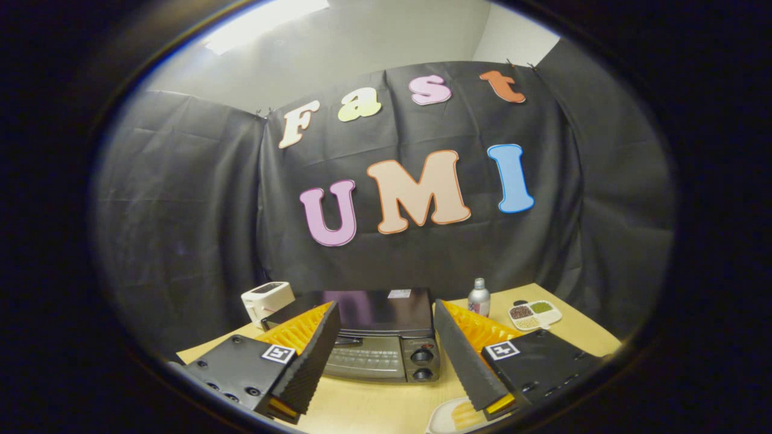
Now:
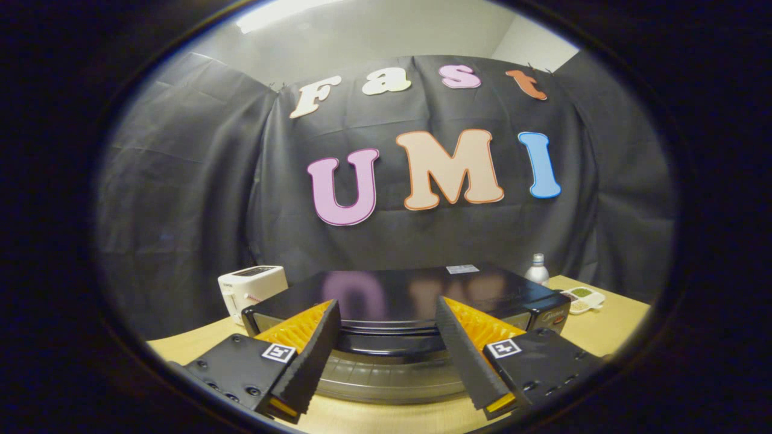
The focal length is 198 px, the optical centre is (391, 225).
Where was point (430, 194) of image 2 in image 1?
[400, 219]
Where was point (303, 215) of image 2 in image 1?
[302, 237]
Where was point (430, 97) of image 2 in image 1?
[400, 119]
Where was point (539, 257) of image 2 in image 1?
[480, 281]
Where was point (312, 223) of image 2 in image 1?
[310, 244]
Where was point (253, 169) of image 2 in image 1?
[255, 197]
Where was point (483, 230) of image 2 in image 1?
[450, 247]
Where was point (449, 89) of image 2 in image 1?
[419, 106]
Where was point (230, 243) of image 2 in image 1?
[246, 263]
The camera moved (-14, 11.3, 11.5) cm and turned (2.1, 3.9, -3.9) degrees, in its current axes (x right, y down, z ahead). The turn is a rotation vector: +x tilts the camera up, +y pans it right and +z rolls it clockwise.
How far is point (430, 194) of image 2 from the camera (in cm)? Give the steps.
Same point in image 1: (400, 219)
Lens distortion: small
Corrected for the turn = (400, 219) rotated by (-2.1, -3.9, 3.9) degrees = (387, 226)
Parallax in x = 387 − 430 = -43 px
Pixels from centre = 387 − 391 = -4 px
Depth = (focal length × move right − pixels from centre × move ahead) ÷ parallax = (198 × (-14) − (-4) × 11.5) ÷ (-43) = (-2772 − (-46)) ÷ (-43) = -2726 ÷ (-43) = 63.4 cm
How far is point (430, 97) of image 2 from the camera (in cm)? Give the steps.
Same point in image 1: (400, 119)
Lens distortion: too large to triangulate
Estimated depth ≈ 63.3 cm
